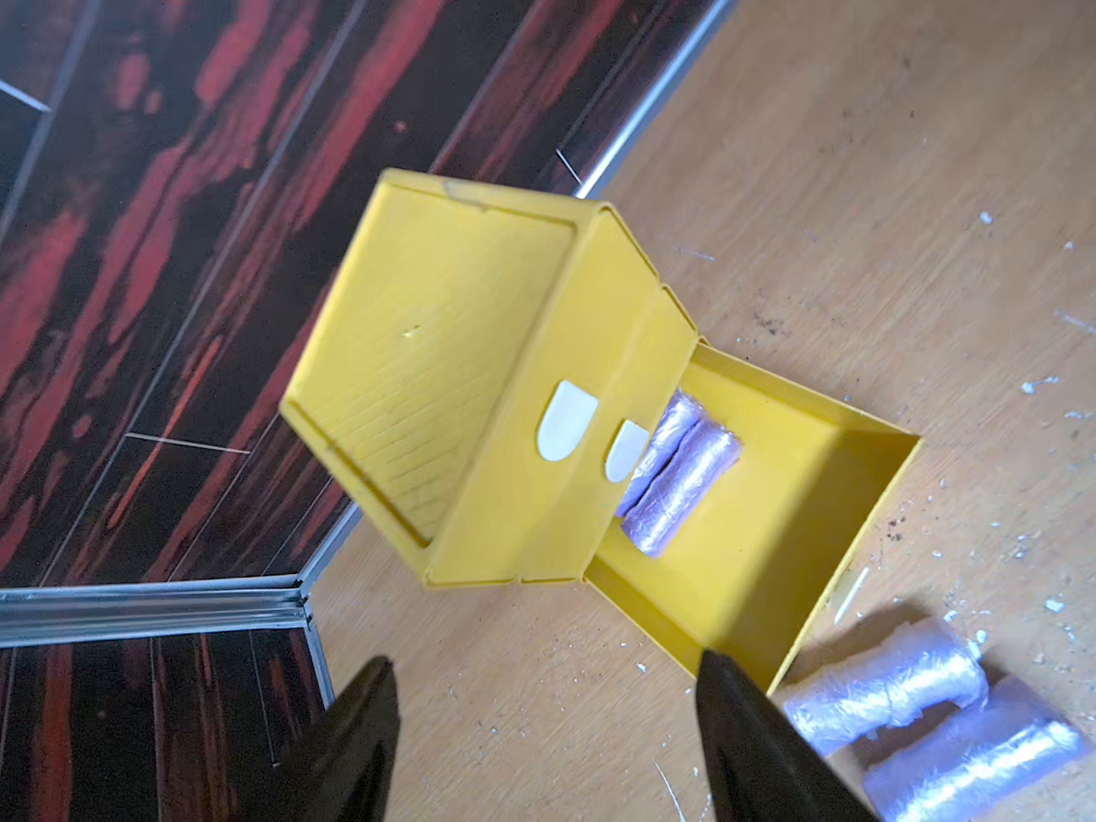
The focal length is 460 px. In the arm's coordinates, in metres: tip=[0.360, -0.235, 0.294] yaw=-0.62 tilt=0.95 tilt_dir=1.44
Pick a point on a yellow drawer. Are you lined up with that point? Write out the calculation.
Yellow drawer: at (470, 356)
Going straight down, the gripper lands at: (767, 613)
Error right in the image: about -0.085 m
Error up in the image: about 0.120 m
Image right, in the arm's axes = (cos(yaw), sin(yaw)) = (cos(-0.62), sin(-0.62)) = (0.814, -0.581)
Image up, in the arm's axes = (-sin(yaw), cos(yaw)) = (0.581, 0.814)
Move = error right * image right + error up * image up = -0.085 * (0.814, -0.581) + 0.120 * (0.581, 0.814) = (0.001, 0.147) m
Goal = tip + move = (0.360, -0.235) + (0.001, 0.147) = (0.361, -0.088) m
Distance to move = sqrt(0.001^2 + 0.147^2) = 0.147 m
Lined up (within 0.02 m)? 0.147 >= 0.02, so no
